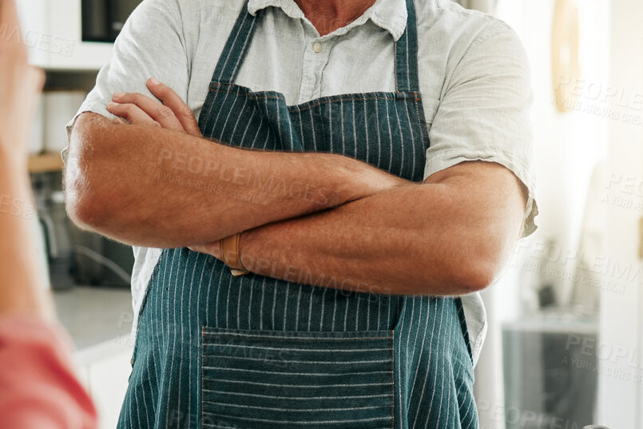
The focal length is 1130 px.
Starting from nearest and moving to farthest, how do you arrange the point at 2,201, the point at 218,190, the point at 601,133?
1. the point at 2,201
2. the point at 218,190
3. the point at 601,133

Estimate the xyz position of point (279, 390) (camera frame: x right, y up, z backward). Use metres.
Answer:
(-0.05, -0.23, -1.47)

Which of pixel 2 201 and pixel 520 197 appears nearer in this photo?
pixel 2 201

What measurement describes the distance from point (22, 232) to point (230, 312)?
952 millimetres

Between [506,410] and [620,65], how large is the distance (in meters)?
1.04

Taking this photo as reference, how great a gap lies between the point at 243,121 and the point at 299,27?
6.8 inches

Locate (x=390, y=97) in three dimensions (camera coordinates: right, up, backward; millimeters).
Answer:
(96, 165, -1604)

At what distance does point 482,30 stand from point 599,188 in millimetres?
1696

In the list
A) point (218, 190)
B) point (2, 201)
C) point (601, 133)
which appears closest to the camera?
point (2, 201)

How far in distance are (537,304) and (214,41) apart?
1935mm

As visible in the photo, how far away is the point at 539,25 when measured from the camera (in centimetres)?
329

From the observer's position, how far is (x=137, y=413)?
1558 mm

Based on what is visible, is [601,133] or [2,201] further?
[601,133]

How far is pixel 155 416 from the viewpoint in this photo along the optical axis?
1527mm

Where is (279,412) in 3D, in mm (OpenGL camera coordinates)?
(-55, -255, -1463)

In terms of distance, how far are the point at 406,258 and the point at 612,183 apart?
193 centimetres

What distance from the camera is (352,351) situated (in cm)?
148

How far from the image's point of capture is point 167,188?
4.83 feet

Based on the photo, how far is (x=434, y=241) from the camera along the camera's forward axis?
4.71 ft

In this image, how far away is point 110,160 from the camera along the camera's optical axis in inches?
59.7

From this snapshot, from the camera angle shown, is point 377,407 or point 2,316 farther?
point 377,407

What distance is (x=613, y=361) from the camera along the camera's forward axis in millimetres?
3284

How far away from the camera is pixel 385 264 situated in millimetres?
1447
